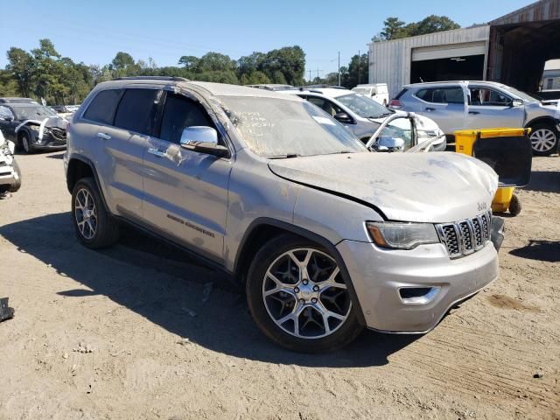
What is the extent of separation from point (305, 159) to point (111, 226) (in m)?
2.55

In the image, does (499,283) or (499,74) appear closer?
(499,283)

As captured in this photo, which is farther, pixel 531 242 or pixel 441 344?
pixel 531 242

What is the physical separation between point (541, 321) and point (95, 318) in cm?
345

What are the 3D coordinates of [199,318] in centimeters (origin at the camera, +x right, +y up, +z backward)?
(-63, -86, -371)

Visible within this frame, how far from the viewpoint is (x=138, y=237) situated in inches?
223

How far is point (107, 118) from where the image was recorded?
197 inches

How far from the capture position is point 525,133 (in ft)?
18.6

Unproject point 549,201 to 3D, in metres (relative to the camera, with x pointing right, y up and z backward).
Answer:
(4.29, 0.13, -7.46)

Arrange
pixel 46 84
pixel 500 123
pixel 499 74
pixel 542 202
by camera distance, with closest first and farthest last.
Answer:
pixel 542 202, pixel 500 123, pixel 499 74, pixel 46 84

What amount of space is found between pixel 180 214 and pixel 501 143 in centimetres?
405

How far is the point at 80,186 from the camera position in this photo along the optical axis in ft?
17.1

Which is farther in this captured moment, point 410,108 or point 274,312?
point 410,108

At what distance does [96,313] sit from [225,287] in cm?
111

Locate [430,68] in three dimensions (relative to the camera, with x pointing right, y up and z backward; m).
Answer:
(10.08, 9.50, -31.58)

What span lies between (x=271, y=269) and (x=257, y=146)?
3.24 ft

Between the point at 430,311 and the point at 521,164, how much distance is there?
3.65m

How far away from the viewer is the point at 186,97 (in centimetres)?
410

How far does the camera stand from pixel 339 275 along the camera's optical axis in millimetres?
2996

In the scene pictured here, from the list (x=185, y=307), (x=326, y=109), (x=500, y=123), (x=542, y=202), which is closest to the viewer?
(x=185, y=307)

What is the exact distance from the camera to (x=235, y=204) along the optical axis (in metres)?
3.37

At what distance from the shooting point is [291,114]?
14.0ft

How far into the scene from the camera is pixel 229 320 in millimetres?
3676
